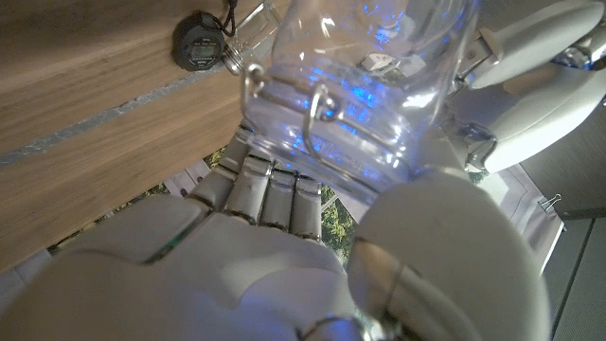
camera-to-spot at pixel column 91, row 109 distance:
40.0 centimeters
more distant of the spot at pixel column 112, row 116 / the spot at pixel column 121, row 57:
the spot at pixel column 112, row 116
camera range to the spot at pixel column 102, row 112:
42.6 centimeters
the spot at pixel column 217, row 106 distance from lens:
50.6 centimeters
